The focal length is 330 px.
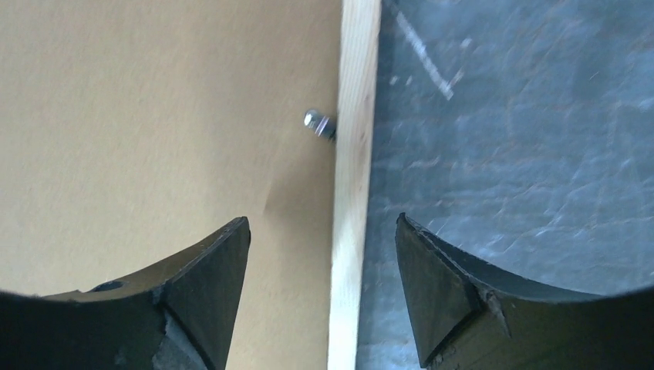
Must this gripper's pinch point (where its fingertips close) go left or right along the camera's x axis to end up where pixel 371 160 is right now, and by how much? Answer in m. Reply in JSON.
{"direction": "right", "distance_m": 0.025}

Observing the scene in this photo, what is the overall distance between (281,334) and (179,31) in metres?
0.17

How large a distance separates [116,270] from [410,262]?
6.50 inches

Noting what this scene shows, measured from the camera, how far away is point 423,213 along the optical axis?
0.567 feet

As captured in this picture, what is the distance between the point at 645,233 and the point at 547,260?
4.8cm

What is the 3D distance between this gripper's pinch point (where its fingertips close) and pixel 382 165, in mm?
44

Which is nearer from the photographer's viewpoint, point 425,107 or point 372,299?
point 425,107

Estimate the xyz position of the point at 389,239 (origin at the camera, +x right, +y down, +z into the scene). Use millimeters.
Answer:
(34, 28, 179)

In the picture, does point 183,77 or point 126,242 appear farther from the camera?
point 126,242

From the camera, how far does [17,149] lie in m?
0.17

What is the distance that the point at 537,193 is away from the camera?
16.5 cm

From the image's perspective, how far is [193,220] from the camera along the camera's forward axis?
0.578 ft

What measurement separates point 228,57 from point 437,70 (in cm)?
9.8

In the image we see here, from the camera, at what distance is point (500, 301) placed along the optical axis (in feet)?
0.20

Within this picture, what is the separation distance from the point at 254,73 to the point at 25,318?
13.6 cm

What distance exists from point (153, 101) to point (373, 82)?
0.348ft

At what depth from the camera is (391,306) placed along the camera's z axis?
0.19 meters

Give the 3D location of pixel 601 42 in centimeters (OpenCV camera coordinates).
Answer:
(12.0, -6.3, 14.4)

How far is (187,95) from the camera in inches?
6.40

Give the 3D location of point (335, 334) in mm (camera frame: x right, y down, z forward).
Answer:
(5, 83, 186)

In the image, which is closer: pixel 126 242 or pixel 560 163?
pixel 560 163

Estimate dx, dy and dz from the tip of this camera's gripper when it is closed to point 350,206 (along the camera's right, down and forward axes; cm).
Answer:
(1.4, -0.7, 1.2)

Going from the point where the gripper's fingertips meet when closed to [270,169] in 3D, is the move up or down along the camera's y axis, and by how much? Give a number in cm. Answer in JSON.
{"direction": "up", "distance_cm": 2.5}

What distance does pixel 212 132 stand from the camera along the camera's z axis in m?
0.17

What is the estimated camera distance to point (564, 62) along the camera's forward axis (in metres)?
0.15
